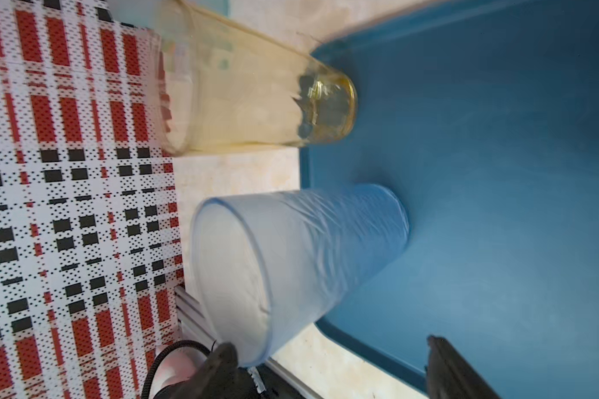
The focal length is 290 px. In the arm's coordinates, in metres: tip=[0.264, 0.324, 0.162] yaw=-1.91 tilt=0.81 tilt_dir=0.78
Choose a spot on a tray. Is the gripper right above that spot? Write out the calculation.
Tray: at (546, 130)
Going straight down, the gripper lands at: (478, 255)
Gap right in the image ≈ 0.032 m
Gap up in the image ≈ 0.078 m
Image right, in the arm's axes = (cos(yaw), sin(yaw)) = (cos(-1.91), sin(-1.91)) = (-0.333, -0.943)
Image up, in the arm's axes = (-sin(yaw), cos(yaw)) = (0.943, -0.333)
Move = gap right × image right + gap up × image up = 0.032 × (-0.333, -0.943) + 0.078 × (0.943, -0.333) = (0.063, -0.056) m
Target = tip + move = (0.264, 0.324) + (0.063, -0.056) = (0.327, 0.268) m
Distance to move = √(0.063² + (-0.056)²) = 0.084 m
Lined up (within 0.02 m)? 0.084 ≥ 0.02, so no
